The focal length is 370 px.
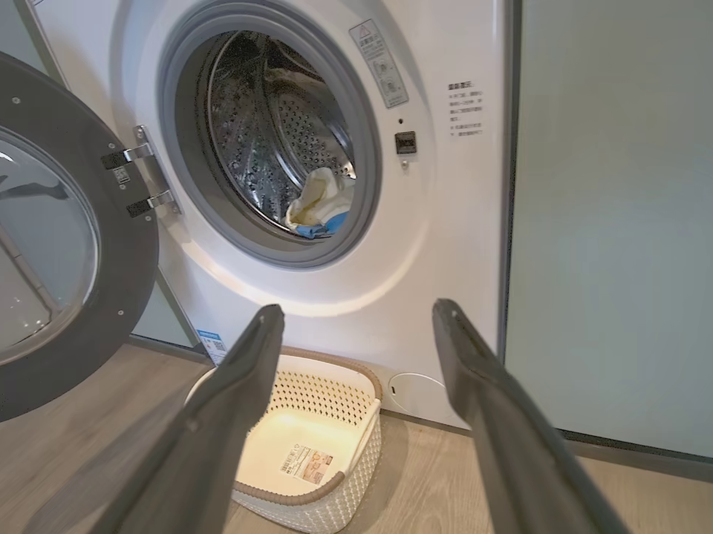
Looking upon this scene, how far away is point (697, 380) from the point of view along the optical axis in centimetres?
37.2

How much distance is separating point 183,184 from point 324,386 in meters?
0.392

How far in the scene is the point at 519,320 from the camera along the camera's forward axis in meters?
0.416

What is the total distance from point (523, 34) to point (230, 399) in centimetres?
32.3

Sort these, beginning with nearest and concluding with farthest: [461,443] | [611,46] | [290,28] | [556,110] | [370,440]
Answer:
[611,46], [556,110], [290,28], [370,440], [461,443]

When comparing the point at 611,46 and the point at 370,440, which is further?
the point at 370,440

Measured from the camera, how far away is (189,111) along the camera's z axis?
497 mm

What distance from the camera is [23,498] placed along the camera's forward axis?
64.7 centimetres

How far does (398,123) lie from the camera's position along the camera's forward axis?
0.363 m

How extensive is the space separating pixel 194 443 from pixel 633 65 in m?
0.349

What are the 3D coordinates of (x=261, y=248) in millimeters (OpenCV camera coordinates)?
(-143, -27, 552)

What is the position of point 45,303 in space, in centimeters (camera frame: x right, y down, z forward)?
(-40.1, 4.8, 46.3)

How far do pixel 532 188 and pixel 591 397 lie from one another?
0.283 metres

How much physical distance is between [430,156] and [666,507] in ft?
1.803

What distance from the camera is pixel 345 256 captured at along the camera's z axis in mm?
495

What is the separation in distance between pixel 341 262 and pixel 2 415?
1.547 feet

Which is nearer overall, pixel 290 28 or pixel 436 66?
pixel 436 66

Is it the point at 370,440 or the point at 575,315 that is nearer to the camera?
the point at 575,315

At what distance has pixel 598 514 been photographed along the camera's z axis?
55 millimetres

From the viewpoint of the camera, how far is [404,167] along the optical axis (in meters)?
0.385

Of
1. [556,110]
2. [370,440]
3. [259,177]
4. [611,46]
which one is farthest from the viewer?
[259,177]

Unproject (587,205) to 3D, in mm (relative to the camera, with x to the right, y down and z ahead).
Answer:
(206, -55, 321)

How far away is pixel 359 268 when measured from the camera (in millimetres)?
492
